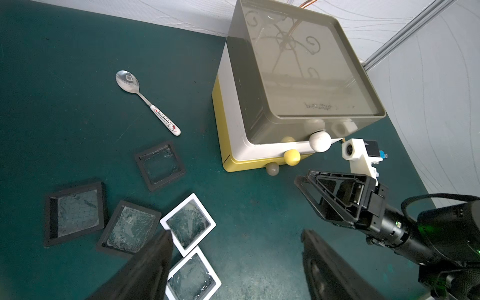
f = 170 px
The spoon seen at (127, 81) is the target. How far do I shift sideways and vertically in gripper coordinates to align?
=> left: 227 mm, up: 42 mm
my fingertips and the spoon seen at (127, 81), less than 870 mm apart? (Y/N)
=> Y
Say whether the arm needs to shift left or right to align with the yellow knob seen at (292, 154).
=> right
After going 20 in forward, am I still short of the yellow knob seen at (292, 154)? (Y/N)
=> N
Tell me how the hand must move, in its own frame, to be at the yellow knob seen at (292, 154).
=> right: 94 mm, down: 55 mm, forward: 188 mm
